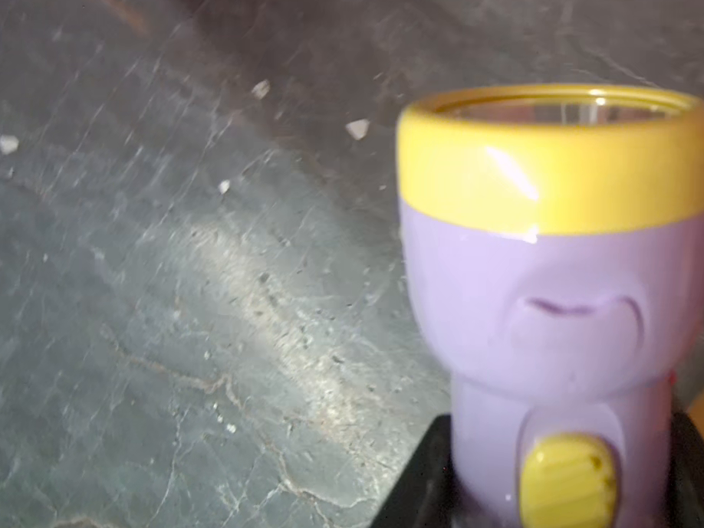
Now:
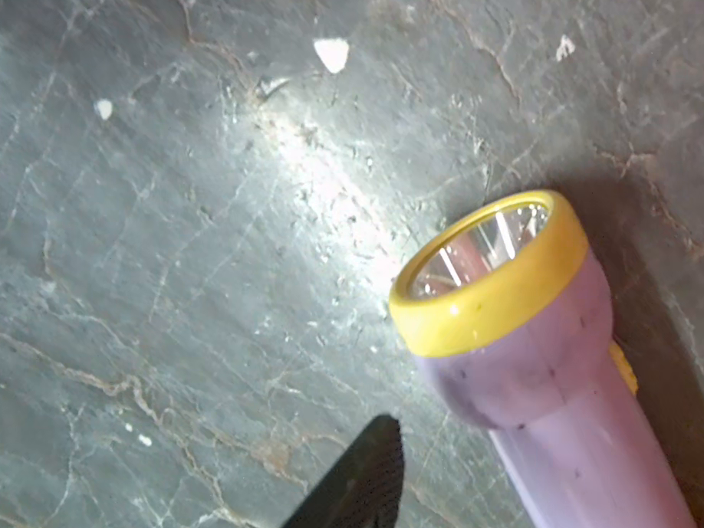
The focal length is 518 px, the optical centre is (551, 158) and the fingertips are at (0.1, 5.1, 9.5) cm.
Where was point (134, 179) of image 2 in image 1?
[239, 227]
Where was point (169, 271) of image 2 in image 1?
[256, 287]
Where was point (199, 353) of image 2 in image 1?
[273, 345]
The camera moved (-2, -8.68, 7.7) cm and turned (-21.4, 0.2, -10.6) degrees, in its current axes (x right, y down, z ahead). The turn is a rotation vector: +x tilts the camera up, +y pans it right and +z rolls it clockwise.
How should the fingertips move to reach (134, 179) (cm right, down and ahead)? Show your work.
In image 1: (239, 227)
Lens distortion: small
Without the rotation = (239, 227) rotated by (21.4, -0.2, 10.6) degrees = (234, -31)
Shift in y = -31 - 179 = -210 px
Pixels from centre = -31 - 158 = -189 px
Depth = (focal length * move down - pixels from centre * move ahead) / shift = (518 * (-8.68) - (-189) * 7.7) / (-210) = (-4496.24 - (-1455.3)) / (-210) = -3040.94 / (-210) = 14.5 cm
Right of the camera = (x - centre x) * depth / focal length = (134 - 551) * 14.5 / 518 = -11.7 cm
Down from the camera = (y - centre y) * depth / focal length = (179 - 158) * 14.5 / 518 = 0.6 cm
Offset = (right, down, depth) - fingertips = (-11.7, 0.6, 14.5) - (0.1, 5.1, 9.5) = (-11.8, -4.5, 5.0) cm
If I closed now, would that point be between the fingertips? no
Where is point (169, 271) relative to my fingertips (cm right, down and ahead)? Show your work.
In image 1: (256, 287)
Lens distortion: small
Without the rotation = (256, 287) rotated by (21.4, -0.2, 10.6) degrees = (254, 35)
Shift in y = 35 - 271 = -236 px
Pixels from centre = 35 - 158 = -123 px
Depth = (focal length * move down - pixels from centre * move ahead) / shift = (518 * (-8.68) - (-123) * 7.7) / (-236) = (-4496.24 - (-947.1)) / (-236) = -3549.14 / (-236) = 15.0 cm
Right of the camera: about -11.1 cm
Down from the camera: about 3.1 cm
Offset = (right, down, depth) - fingertips = (-11.1, 3.1, 15.0) - (0.1, 5.1, 9.5) = (-11.2, -2.0, 5.5) cm
If I closed now, would that point be between the fingertips? no
